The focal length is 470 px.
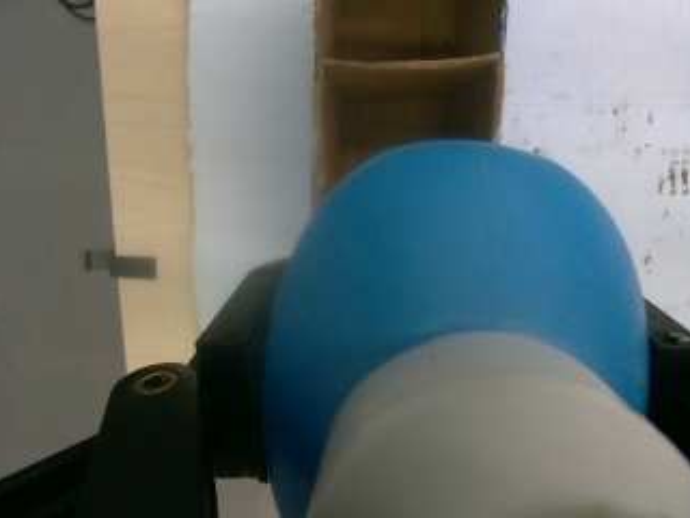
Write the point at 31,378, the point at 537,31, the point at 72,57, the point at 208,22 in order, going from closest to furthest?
the point at 537,31 < the point at 208,22 < the point at 72,57 < the point at 31,378

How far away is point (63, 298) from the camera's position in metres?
1.15

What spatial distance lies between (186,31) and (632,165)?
0.41 metres

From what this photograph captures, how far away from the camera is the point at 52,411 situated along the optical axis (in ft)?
3.96

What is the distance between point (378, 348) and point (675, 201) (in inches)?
17.67

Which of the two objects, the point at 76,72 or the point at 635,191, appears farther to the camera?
the point at 76,72

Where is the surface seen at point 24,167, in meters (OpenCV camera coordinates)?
(-0.726, -0.208, 1.111)

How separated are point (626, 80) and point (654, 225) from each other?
0.428 feet

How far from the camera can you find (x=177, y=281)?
18.13 inches

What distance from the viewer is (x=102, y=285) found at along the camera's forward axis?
1137mm

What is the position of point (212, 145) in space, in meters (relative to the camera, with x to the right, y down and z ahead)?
(-0.118, -0.101, 0.427)

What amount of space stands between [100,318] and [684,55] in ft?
3.96

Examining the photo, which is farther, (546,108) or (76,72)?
(76,72)

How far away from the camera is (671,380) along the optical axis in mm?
74

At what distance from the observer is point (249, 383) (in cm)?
7.6

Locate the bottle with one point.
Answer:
[460, 260]

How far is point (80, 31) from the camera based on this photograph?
105.0 cm

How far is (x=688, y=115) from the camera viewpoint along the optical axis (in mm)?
388
